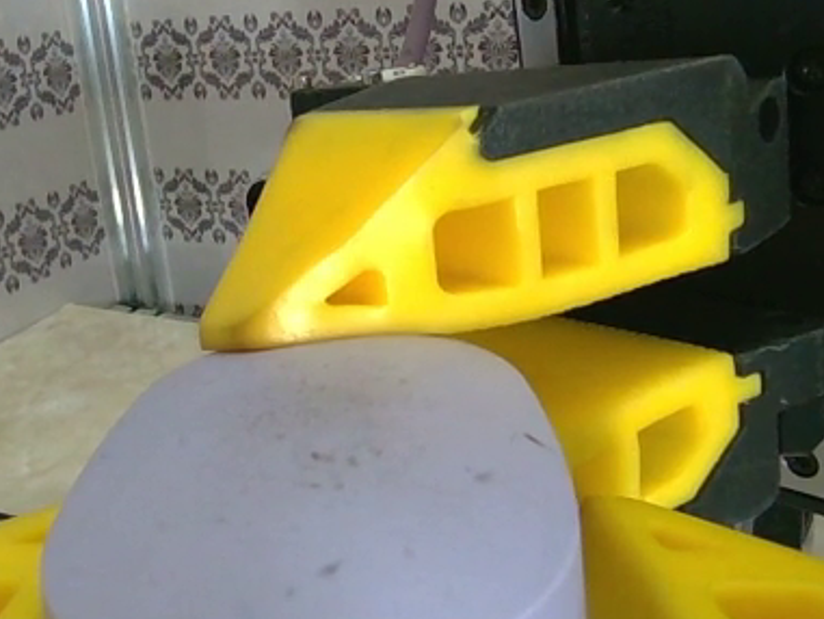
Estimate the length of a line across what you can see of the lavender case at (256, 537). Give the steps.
True size ~ 3.9 cm
Edges: (48, 537), (580, 537)
Size in the image = 580 - 48 = 532 px
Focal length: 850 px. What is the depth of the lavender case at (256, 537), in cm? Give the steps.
Depth = focal length * true size / size in the image = 850 * 3.9 / 532 = 6.2 cm
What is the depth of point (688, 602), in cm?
6.6
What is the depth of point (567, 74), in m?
0.105
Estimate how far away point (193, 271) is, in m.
0.807
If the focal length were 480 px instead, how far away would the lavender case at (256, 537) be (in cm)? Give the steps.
Depth = focal length * true size / size in the image = 480 * 3.9 / 532 = 3.5 cm
